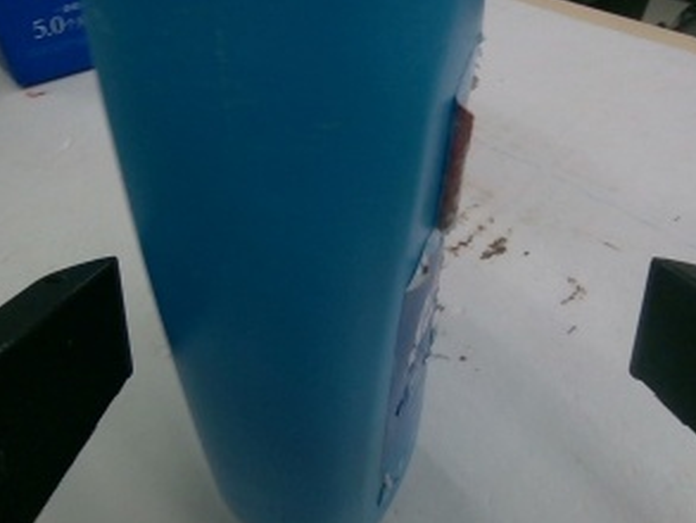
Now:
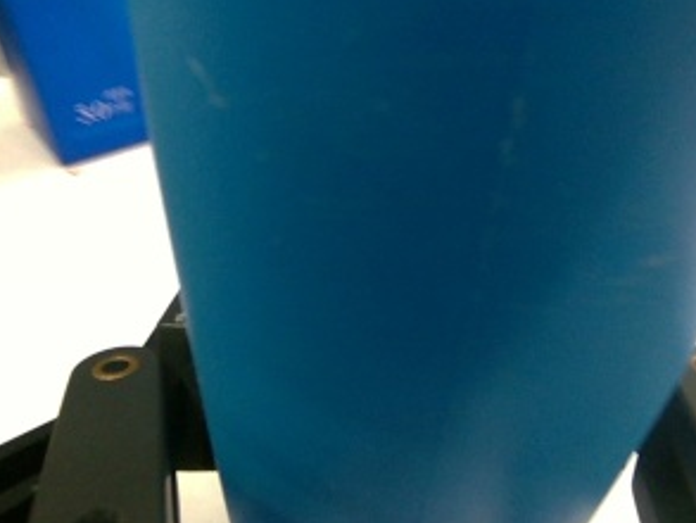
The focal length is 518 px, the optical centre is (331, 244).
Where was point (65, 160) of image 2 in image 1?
[21, 82]
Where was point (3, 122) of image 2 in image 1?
out of view
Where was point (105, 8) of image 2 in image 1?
out of view
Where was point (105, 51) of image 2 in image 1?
out of view
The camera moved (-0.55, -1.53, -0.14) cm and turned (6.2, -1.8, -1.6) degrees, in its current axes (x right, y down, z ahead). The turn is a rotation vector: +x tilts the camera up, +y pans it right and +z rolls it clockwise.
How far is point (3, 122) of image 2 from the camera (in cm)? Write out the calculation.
Match in image 1: out of view, so can't triangulate
Depth ≈ 37.9 cm
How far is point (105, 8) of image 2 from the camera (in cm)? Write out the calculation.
Match in image 1: out of view, so can't triangulate
Depth ≈ 29.3 cm
